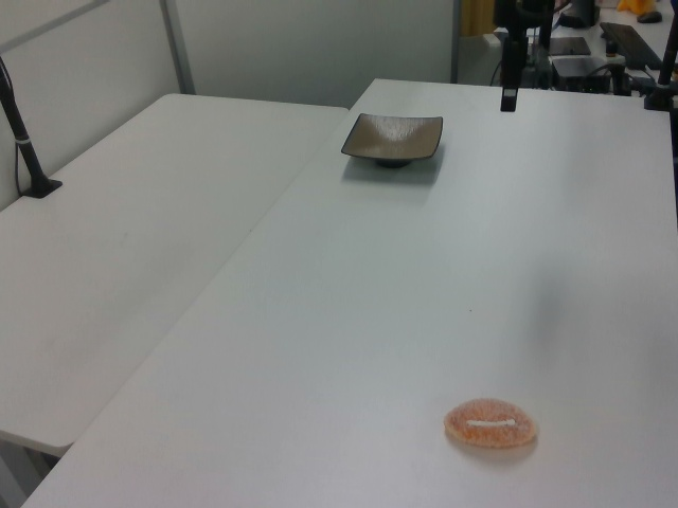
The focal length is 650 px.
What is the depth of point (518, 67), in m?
0.903
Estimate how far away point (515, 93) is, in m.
0.945
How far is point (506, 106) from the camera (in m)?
0.951
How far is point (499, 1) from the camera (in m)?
0.910
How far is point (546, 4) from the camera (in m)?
0.911
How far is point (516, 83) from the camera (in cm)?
91.2
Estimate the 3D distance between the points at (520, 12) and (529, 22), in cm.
2.0
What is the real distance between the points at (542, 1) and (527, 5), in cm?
2.6
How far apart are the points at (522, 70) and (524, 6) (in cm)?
8.7
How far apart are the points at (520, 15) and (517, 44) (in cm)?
4.4
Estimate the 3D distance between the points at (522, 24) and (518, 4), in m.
0.028
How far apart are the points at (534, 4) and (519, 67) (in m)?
0.086
